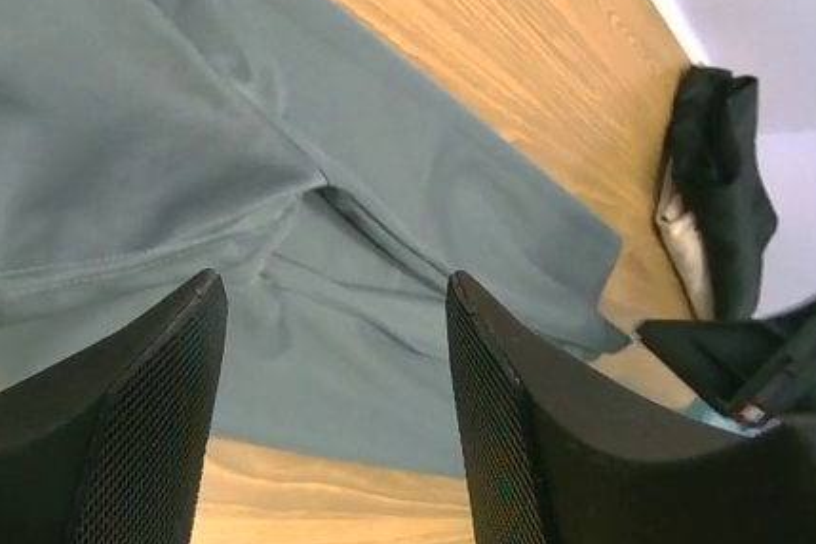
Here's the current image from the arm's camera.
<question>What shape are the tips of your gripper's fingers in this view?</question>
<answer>They taper to narrow, rounded points.</answer>
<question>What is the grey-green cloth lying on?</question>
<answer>A wooden surface</answer>
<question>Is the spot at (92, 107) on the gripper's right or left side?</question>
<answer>Pretty sure it's left.</answer>
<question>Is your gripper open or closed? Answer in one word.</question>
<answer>Open</answer>
